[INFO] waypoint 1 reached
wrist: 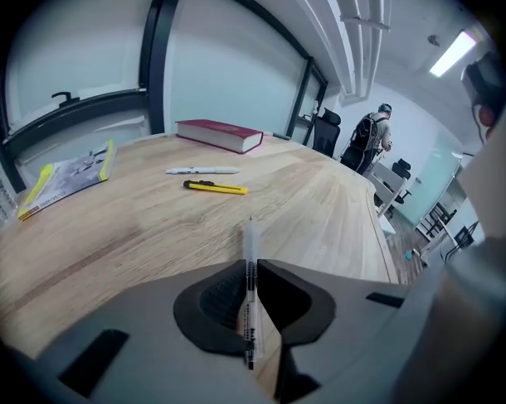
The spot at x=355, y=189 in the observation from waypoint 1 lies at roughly 14.1 in from the camera.
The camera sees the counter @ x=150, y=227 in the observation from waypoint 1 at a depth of 4.7 in.
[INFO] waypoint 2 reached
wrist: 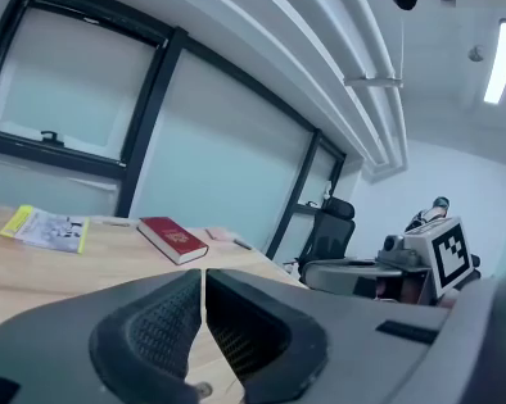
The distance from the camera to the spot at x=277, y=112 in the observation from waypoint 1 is 53.3 in.
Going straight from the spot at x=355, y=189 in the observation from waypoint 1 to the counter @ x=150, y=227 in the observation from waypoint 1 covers 21.0 in.
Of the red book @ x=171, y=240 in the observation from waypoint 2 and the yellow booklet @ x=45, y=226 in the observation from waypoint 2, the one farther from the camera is the red book.
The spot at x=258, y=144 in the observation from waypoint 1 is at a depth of 17.4 in.
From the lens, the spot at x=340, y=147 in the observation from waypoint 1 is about 109.0 in away.
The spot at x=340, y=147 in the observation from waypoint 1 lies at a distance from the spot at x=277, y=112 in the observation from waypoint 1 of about 97.8 in.
